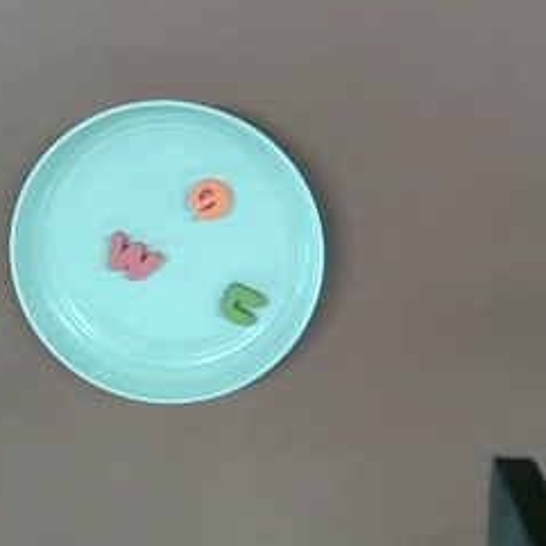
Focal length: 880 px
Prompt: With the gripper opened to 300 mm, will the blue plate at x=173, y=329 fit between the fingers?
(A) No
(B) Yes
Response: B

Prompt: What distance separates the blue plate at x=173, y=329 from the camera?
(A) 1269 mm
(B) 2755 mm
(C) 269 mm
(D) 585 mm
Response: D

